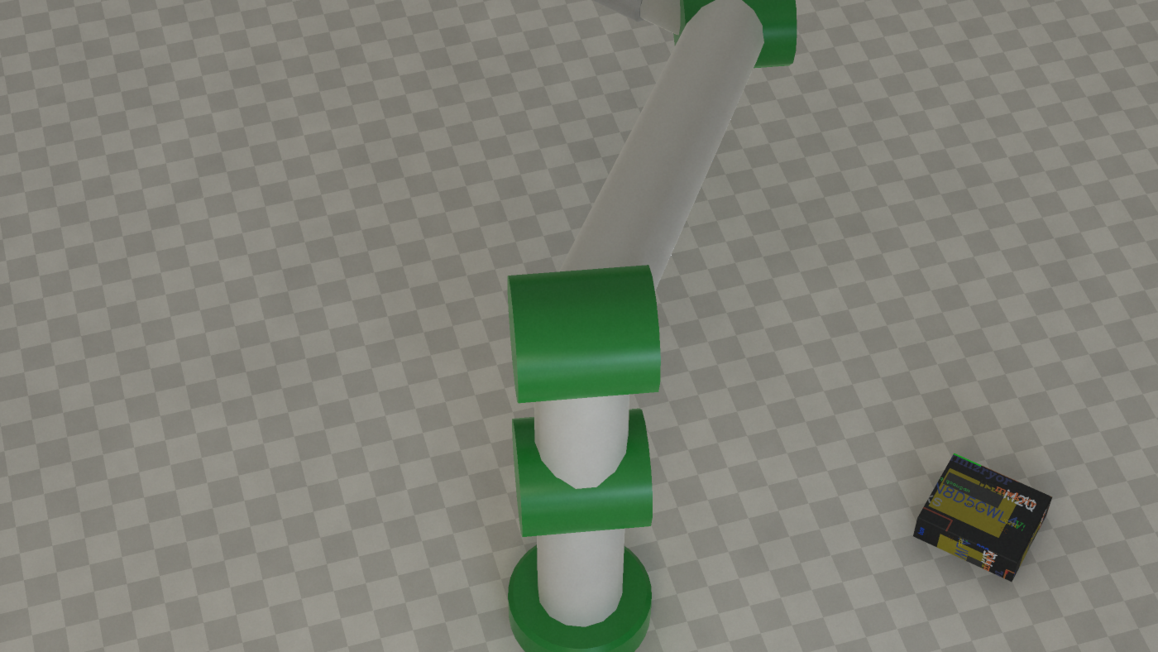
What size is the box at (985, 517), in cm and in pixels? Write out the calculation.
Real size ≈ 8.6 cm
Endpoints: (931, 493), (1033, 539)
Apparent size = √((1033 - 931)² + (539 - 493)²) = 112 px
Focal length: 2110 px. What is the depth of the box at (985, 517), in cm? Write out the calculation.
Distance from the camera = focal length × real size / apparent size = 2110 × 8.6 / 112 = 162.0 cm
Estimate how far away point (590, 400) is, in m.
1.367
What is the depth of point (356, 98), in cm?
198.2
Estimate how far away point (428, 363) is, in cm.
178.8
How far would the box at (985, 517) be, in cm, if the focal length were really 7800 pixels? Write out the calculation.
Distance from the camera = focal length × real size / apparent size = 7800 × 8.6 / 112 = 598.9 cm
